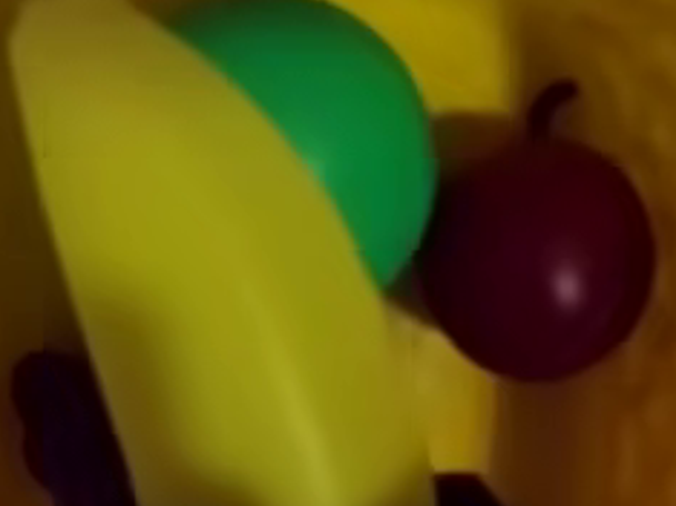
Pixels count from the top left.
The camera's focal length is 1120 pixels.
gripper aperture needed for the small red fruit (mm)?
48

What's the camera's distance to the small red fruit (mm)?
213

